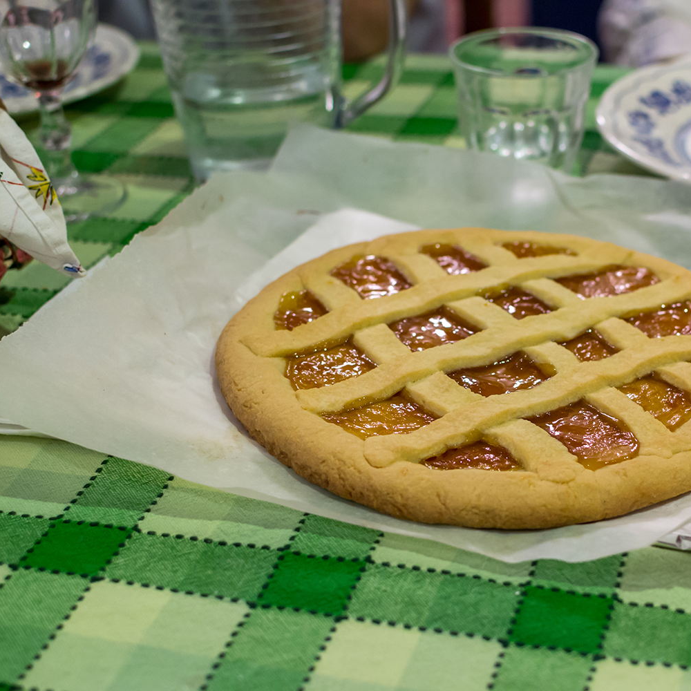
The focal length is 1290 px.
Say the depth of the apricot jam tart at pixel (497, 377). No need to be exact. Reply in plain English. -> The distance from the camera to the apricot jam tart at pixel (497, 377) is 58 cm.
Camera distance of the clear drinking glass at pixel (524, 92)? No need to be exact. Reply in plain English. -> The distance from the camera to the clear drinking glass at pixel (524, 92) is 74 cm.
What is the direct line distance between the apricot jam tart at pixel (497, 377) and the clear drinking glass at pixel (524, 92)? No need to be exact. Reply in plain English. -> The 3D distance between the apricot jam tart at pixel (497, 377) and the clear drinking glass at pixel (524, 92) comes to 23 cm.
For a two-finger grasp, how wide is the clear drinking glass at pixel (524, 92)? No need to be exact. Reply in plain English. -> The clear drinking glass at pixel (524, 92) measures 9 cm across.
